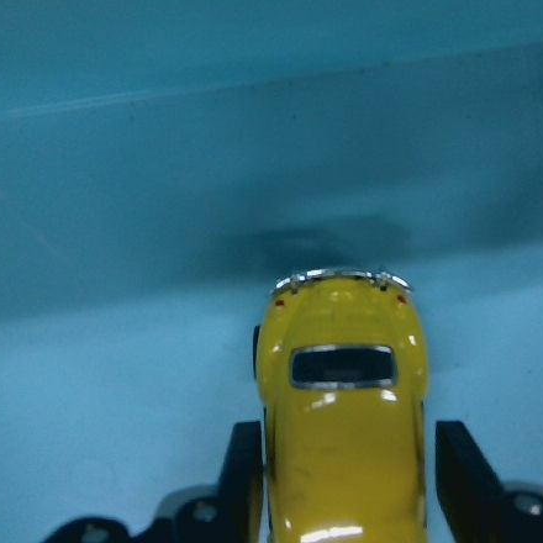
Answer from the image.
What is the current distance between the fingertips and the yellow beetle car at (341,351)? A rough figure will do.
4cm
